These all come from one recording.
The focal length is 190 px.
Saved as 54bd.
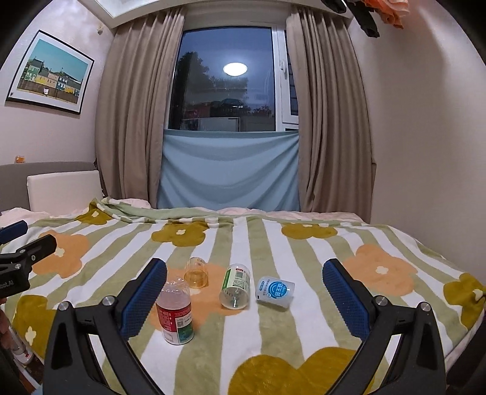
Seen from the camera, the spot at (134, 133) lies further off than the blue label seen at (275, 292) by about 704 mm.
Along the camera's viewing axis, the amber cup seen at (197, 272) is 462 mm out.
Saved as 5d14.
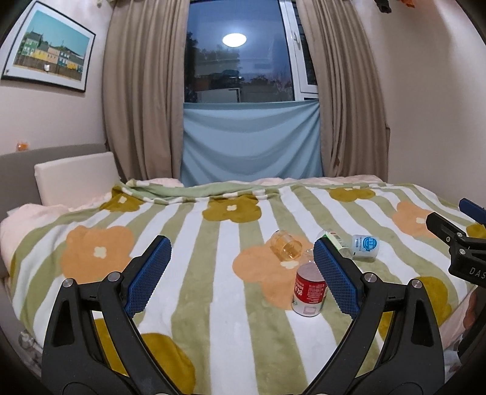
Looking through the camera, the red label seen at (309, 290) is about 273 mm away.
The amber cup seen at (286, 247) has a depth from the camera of 464 mm.
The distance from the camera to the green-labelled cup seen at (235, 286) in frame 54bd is 362 mm.
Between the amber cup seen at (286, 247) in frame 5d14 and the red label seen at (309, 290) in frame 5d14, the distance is 193 mm.
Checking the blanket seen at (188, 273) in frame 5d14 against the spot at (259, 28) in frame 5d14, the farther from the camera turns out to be the spot at (259, 28) in frame 5d14.
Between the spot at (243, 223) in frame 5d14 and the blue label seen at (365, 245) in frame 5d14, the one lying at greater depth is the spot at (243, 223) in frame 5d14.
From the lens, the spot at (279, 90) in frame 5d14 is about 1286 mm away.
